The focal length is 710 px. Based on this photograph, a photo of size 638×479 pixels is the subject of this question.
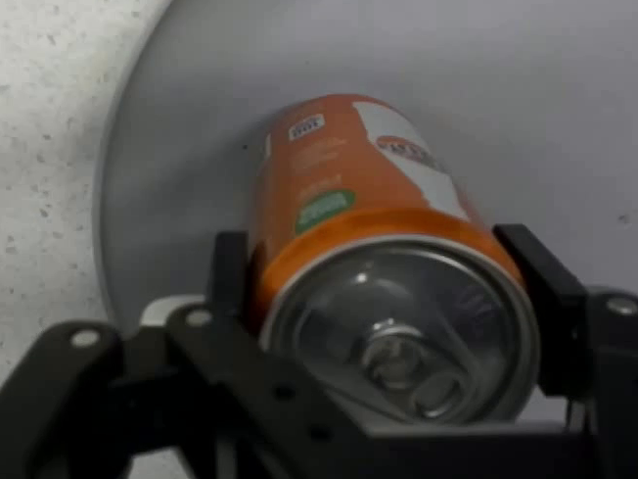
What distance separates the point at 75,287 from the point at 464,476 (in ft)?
0.630

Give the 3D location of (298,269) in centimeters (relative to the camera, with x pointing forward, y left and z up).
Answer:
(13.9, 0.4, -0.6)

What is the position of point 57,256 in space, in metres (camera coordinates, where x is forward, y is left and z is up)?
(0.245, 0.092, -0.006)

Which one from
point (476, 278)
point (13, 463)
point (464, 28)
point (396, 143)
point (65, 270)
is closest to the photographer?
point (13, 463)

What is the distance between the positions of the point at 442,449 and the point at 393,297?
0.165 ft

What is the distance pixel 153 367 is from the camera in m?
0.116

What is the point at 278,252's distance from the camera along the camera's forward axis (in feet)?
0.474

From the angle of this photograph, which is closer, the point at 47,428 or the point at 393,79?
the point at 47,428

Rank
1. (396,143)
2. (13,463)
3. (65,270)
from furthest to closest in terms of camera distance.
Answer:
(65,270) > (396,143) > (13,463)

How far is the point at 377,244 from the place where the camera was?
0.138 meters

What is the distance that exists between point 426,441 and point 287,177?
0.297 ft

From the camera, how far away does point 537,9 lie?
0.719ft

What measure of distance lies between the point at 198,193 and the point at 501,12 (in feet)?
0.360

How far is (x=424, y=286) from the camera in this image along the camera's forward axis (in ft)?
0.467

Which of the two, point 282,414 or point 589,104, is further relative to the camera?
point 589,104

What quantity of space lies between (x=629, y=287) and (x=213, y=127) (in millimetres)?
155

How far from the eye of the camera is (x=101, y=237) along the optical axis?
8.88 inches

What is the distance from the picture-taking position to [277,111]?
8.87 inches

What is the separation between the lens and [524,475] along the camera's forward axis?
91mm

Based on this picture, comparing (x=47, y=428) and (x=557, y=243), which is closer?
(x=47, y=428)

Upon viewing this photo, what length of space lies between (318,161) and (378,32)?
0.218ft

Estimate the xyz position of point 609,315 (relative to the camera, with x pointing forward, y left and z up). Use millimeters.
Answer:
(127, -48, -12)

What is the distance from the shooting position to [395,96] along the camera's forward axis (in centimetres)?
22.7
